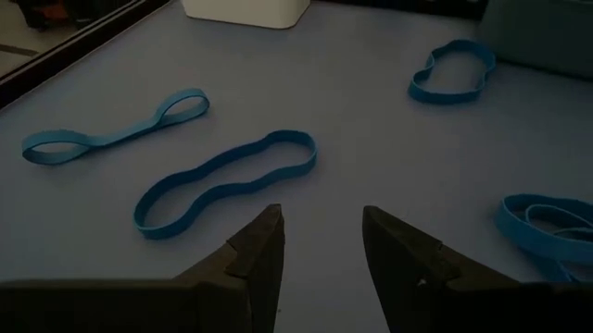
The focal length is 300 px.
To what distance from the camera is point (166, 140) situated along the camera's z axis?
283 mm

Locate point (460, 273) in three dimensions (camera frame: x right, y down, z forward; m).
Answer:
(0.033, 0.021, 0.061)

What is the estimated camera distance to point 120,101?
1.062ft

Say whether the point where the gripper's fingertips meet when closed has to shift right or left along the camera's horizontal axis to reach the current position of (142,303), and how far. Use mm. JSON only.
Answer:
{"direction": "left", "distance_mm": 29}

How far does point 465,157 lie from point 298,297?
19.0 centimetres

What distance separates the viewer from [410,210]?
22.9cm

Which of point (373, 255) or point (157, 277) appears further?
point (157, 277)

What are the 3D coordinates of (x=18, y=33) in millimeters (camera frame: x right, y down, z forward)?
(-2086, -1010, 2215)

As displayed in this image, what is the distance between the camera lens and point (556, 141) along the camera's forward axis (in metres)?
0.279

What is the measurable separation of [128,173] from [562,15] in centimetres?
45.3

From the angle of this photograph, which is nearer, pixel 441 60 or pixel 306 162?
pixel 306 162

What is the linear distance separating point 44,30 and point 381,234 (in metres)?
3.088

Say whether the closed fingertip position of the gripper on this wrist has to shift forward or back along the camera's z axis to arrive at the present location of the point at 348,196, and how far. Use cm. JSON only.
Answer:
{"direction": "forward", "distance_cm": 12.9}

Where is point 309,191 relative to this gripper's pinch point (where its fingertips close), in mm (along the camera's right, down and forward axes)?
(-2, -2, 133)

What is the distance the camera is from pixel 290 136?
276 millimetres

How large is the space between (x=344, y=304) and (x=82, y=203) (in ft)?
0.698

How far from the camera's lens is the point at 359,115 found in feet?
1.002

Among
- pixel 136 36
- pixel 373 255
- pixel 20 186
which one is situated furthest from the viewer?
pixel 136 36

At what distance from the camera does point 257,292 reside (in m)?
0.066

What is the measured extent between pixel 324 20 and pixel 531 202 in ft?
1.214

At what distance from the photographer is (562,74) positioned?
34.9cm

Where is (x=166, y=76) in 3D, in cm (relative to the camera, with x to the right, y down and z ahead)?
(-15.9, -11.2, 35.7)

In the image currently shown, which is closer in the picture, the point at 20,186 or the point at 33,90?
the point at 20,186

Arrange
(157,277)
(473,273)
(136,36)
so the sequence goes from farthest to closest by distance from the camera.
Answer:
1. (136,36)
2. (157,277)
3. (473,273)

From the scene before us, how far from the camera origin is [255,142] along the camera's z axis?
26.7 centimetres

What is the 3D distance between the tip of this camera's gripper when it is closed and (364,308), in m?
0.104

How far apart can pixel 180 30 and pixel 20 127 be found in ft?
0.782
